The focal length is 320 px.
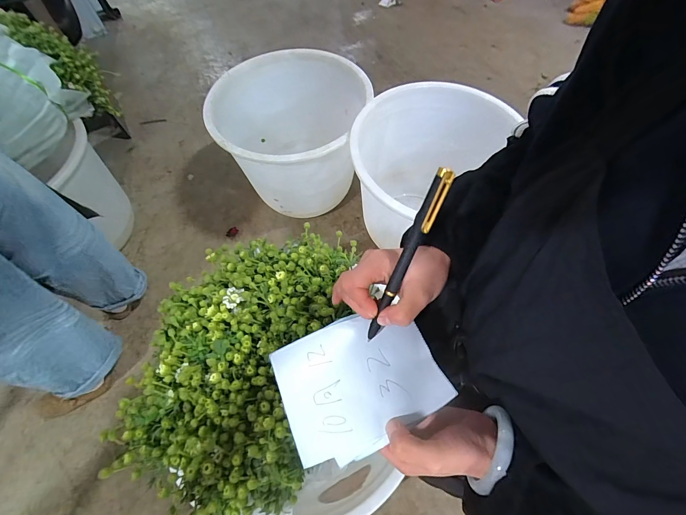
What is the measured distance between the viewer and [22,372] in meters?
0.99

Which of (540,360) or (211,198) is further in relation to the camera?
(211,198)

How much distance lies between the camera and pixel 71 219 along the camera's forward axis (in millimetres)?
1032

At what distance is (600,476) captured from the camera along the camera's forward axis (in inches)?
7.24

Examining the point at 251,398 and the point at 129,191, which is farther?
the point at 129,191

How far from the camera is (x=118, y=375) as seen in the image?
1.31 metres

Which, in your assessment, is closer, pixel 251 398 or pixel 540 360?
pixel 540 360

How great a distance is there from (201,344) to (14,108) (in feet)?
4.10

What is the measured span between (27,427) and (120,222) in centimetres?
92.0

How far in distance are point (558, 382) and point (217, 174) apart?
1890 millimetres

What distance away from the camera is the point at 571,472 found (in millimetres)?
197

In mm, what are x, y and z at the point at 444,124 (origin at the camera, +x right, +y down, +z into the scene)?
(420, -548, 1338)

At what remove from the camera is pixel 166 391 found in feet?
1.77

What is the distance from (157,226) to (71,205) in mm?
642

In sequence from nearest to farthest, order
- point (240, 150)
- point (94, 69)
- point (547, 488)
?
point (547, 488) → point (240, 150) → point (94, 69)

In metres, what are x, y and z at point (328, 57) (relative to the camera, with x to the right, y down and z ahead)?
(-0.060, -0.834, 1.351)

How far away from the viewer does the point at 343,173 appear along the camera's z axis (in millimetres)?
1305

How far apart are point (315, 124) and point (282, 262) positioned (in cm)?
119.8

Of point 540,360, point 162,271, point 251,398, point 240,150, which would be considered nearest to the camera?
point 540,360

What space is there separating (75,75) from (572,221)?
5.552 feet

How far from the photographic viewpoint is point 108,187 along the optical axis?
1550mm

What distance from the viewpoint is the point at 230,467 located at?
1.457ft

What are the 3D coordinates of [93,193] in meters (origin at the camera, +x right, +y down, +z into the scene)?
(-1.156, -0.297, 1.497)
